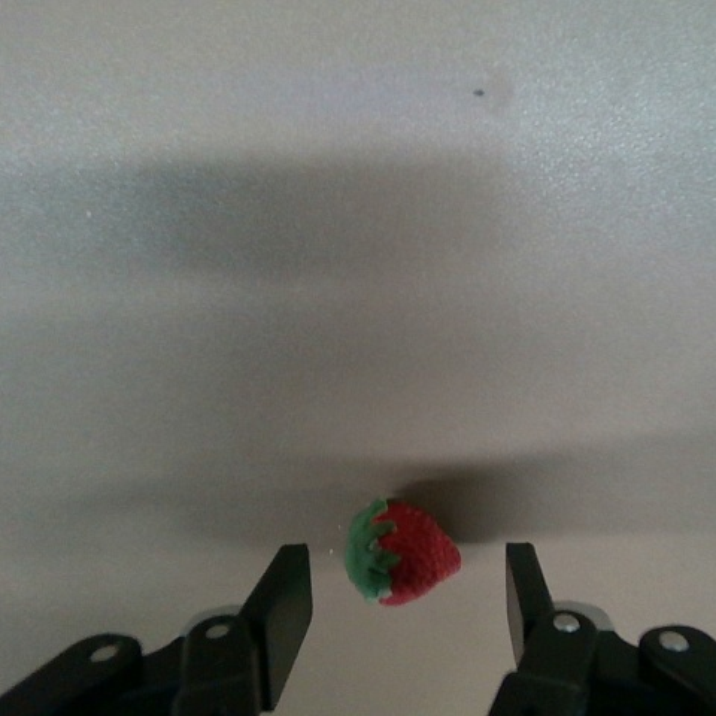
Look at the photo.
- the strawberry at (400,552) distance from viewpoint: 16.4 cm
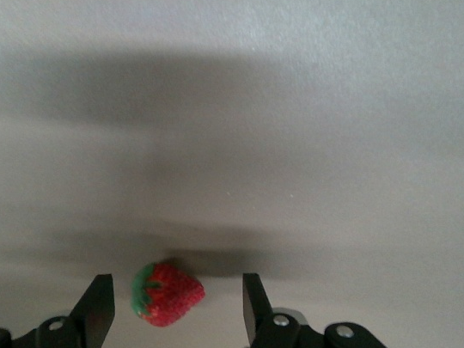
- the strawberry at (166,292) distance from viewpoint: 17.0 cm
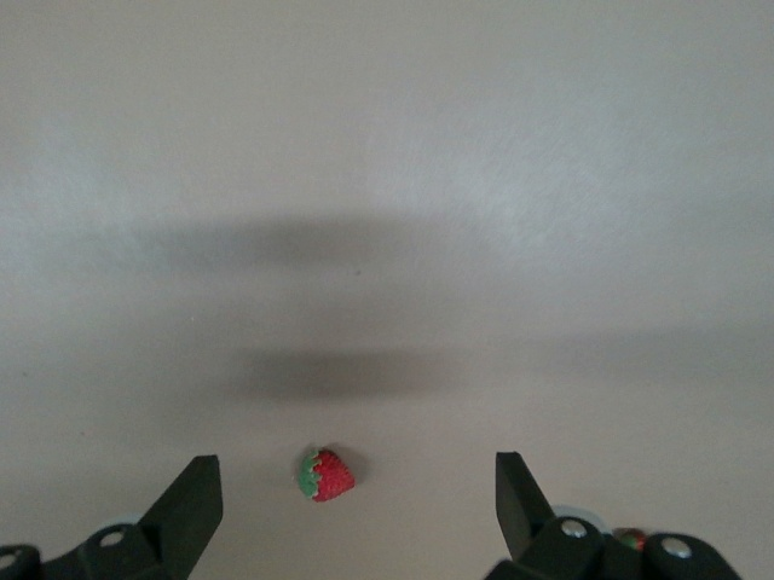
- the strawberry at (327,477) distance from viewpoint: 31.0 cm
